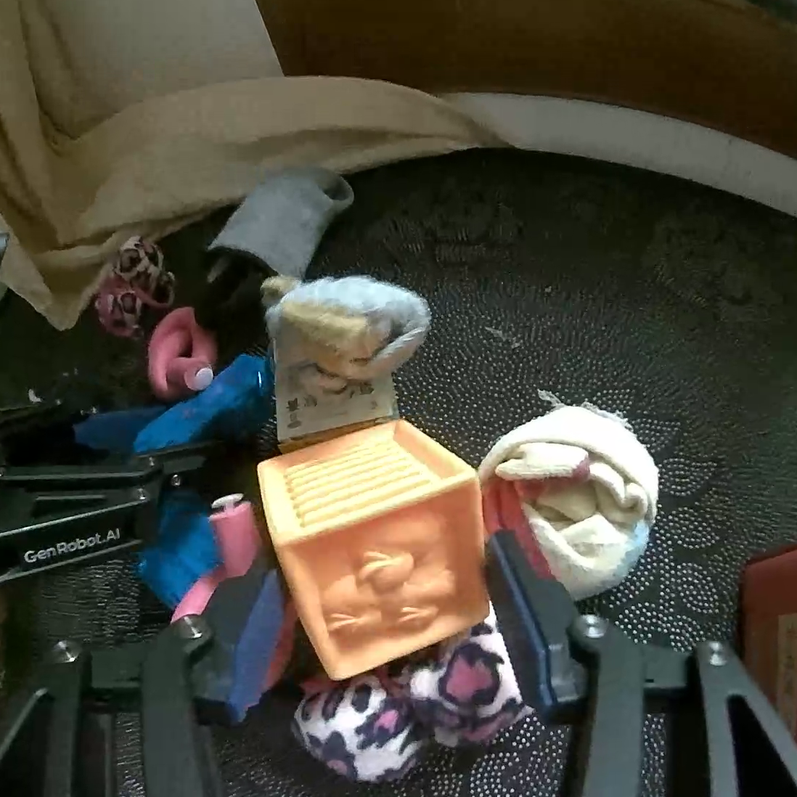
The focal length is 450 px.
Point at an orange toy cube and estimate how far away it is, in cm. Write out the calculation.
Position in the image: (372, 515)
Opposite edges: (285, 576), (480, 511)
Size in pixels = √((480 − 285)² + (576 − 511)²) = 206 px
True size ≈ 5.2 cm
Depth = focal length × true size / size in pixels = 450 × 5.2 / 206 = 11.4 cm
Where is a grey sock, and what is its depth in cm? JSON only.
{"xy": [283, 220], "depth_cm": 21.7}
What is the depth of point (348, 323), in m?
0.127
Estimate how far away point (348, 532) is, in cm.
10.5
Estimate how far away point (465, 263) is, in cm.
23.6
